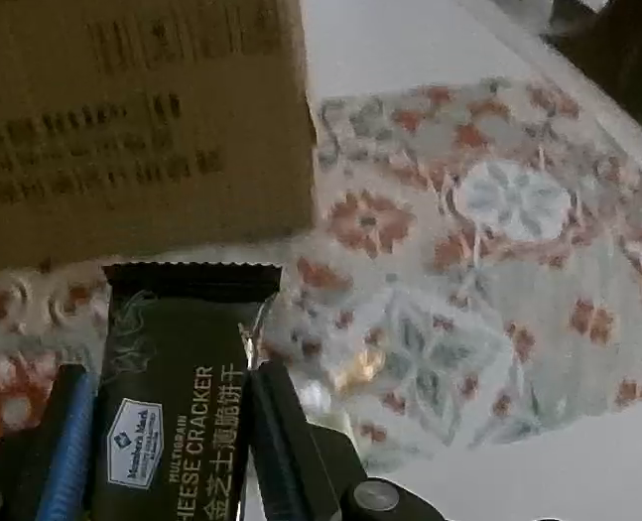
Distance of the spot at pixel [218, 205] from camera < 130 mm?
No
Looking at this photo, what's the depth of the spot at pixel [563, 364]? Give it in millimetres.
266 mm
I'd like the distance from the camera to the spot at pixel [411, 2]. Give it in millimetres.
595 mm
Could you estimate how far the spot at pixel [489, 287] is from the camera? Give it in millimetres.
303 mm
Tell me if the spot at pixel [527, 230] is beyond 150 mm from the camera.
Yes
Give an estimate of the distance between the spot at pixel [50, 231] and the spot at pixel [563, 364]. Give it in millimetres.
265 mm
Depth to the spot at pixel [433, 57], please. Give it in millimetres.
496 mm
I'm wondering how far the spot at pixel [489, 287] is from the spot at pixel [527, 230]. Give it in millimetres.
52 mm
